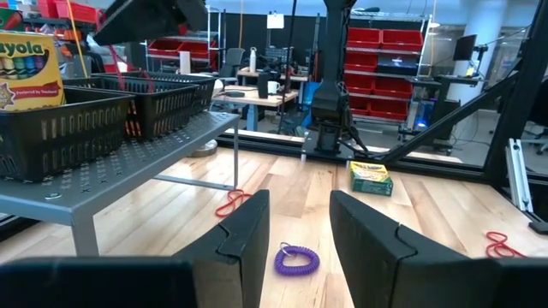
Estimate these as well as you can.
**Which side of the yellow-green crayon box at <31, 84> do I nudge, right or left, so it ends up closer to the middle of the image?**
Left.

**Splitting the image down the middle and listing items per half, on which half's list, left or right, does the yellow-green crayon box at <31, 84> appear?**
Left.

